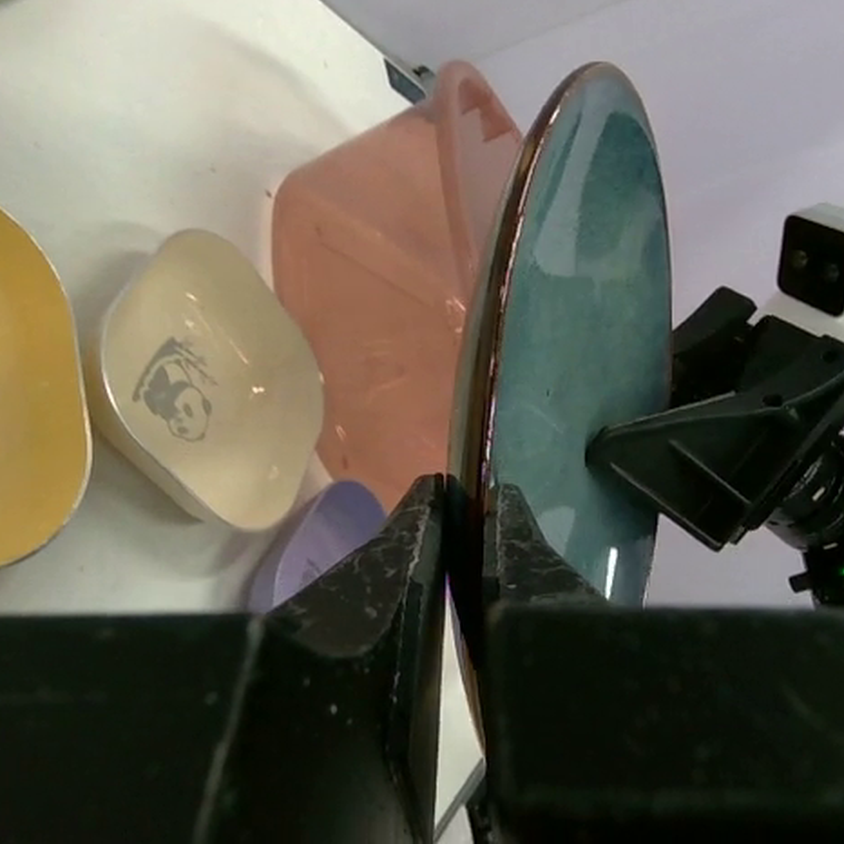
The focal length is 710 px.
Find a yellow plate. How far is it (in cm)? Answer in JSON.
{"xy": [11, 428], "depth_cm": 28.0}
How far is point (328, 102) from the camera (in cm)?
62.3
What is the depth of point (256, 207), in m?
0.49
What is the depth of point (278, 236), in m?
0.48
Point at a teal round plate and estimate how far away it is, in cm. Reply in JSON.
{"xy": [567, 337], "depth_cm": 21.3}
